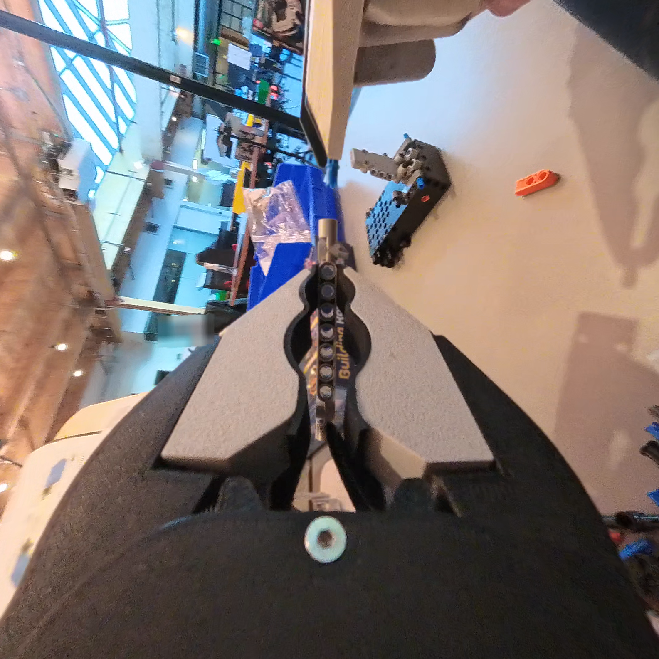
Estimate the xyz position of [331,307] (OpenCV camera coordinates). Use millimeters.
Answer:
(1, -10, 131)

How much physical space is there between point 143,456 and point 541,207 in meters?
0.23

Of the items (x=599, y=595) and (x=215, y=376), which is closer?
(x=599, y=595)

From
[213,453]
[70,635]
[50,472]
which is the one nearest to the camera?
[70,635]

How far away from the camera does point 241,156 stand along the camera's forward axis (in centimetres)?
294.3

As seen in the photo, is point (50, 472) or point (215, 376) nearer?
point (215, 376)

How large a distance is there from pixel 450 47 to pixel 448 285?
9.40 inches

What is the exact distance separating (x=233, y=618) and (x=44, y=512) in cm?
42.7

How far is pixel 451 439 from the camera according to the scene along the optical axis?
2.73 inches

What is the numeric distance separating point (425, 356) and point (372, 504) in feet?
0.13

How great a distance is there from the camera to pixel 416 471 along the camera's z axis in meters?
0.07

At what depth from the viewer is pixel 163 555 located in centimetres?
5.0

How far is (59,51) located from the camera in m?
4.44

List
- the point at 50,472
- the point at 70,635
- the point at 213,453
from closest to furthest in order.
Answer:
1. the point at 70,635
2. the point at 213,453
3. the point at 50,472

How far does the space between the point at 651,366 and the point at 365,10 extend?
0.17 meters

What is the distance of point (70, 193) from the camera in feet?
12.80

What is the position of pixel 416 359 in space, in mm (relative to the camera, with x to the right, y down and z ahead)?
(23, 7, 88)

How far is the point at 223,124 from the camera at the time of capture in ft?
9.18

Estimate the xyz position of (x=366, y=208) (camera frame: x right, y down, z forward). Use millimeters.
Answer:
(51, -165, 440)

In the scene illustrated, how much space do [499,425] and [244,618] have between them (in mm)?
56

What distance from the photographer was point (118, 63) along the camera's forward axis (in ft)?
3.81

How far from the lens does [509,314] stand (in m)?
0.21
